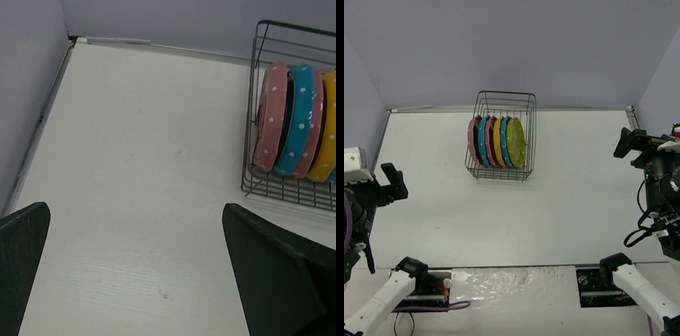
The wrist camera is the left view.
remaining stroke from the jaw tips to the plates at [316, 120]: 25.5 cm.
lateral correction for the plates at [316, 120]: Right 25.4 cm.
